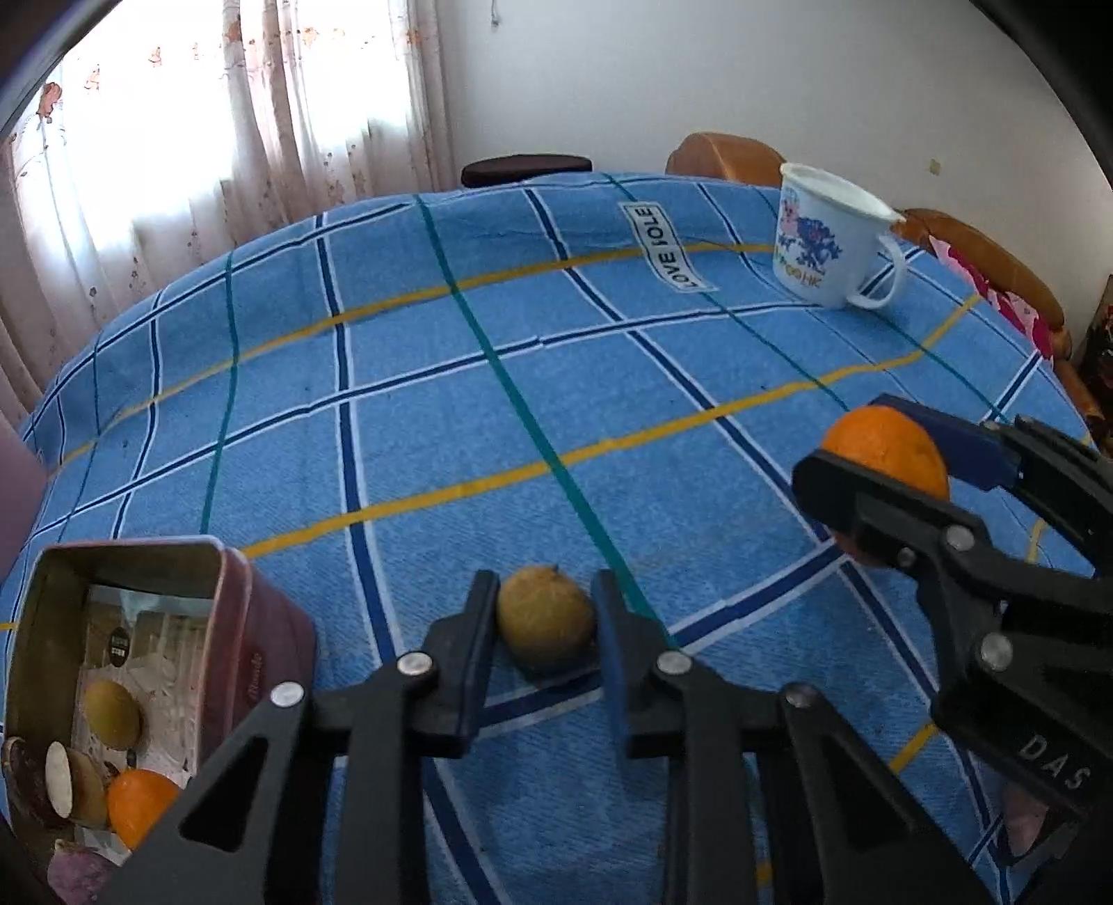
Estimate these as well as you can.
**Question:** How wide is the round yellow-green fruit @ (542, 614) from the gripper's point of view in centimetres?
**Answer:** 2.4

